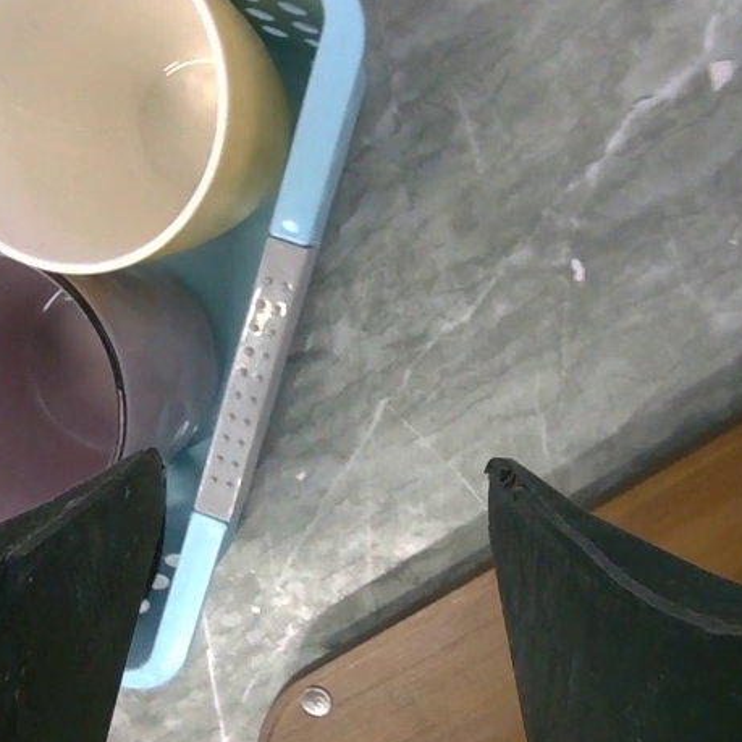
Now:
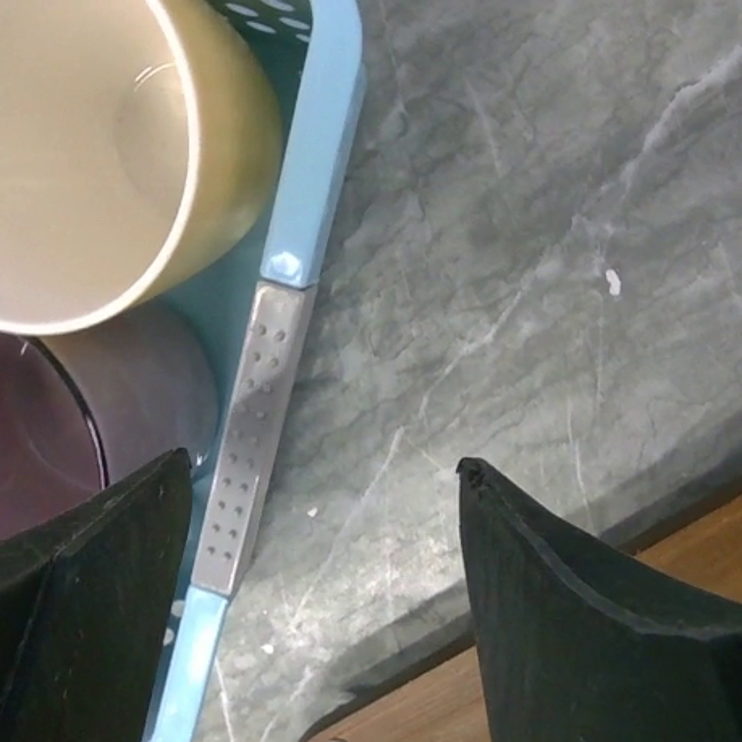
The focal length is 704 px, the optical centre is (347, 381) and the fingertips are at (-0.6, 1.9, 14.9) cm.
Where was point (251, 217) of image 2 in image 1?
[257, 200]
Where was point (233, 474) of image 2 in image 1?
[231, 431]
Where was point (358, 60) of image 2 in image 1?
[359, 64]
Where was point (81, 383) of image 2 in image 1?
[107, 327]
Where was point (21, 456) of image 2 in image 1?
[34, 413]
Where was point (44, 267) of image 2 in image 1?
[78, 221]
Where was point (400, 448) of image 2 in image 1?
[383, 417]
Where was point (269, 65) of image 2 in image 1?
[280, 66]
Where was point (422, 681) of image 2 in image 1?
[396, 630]
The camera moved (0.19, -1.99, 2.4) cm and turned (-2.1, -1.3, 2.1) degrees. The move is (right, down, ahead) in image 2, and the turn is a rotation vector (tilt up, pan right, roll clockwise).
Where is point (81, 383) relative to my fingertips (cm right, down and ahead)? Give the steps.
Same point in image 1: (107, 327)
Lens distortion: small
Corrected for the turn = (107, 327) rotated by (2.1, 1.3, -2.1) degrees = (122, 310)
Disparity in y = 310 - 383 = -73 px
Pixels from centre = 310 - 381 = -71 px
Depth = (focal length · move down - pixels from centre · move ahead) / disparity = (704 · (-1.99) - (-71) · 2.4) / (-73) = (-1400.96 - (-170.4)) / (-73) = -1230.56 / (-73) = 16.9 cm
Right of the camera = (x - centre x) · depth / focal length = (81 - 347) · 16.9 / 704 = -6.4 cm
Down from the camera = (y - centre y) · depth / focal length = (383 - 381) · 16.9 / 704 = 0.0 cm
Offset = (right, down, depth) - fingertips = (-6.4, 0.0, 16.9) - (-0.6, 1.9, 14.9) = (-5.8, -1.9, 2.0) cm
Between the fingers? no
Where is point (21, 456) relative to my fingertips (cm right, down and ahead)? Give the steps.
Same point in image 1: (34, 413)
Lens distortion: small
Corrected for the turn = (34, 413) rotated by (2.1, 1.3, -2.1) degrees = (54, 398)
Disparity in y = 398 - 456 = -58 px
Pixels from centre = 398 - 381 = 17 px
Depth = (focal length · move down - pixels from centre · move ahead) / disparity = (704 · (-1.99) - 17 · 2.4) / (-58) = (-1400.96 - 40.8) / (-58) = -1441.76 / (-58) = 24.9 cm
Right of the camera = (x - centre x) · depth / focal length = (21 - 347) · 24.9 / 704 = -11.5 cm
Down from the camera = (y - centre y) · depth / focal length = (456 - 381) · 24.9 / 704 = 2.7 cm
Offset = (right, down, depth) - fingertips = (-11.5, 2.7, 24.9) - (-0.6, 1.9, 14.9) = (-10.9, 0.8, 10.0) cm
Between the fingers? no
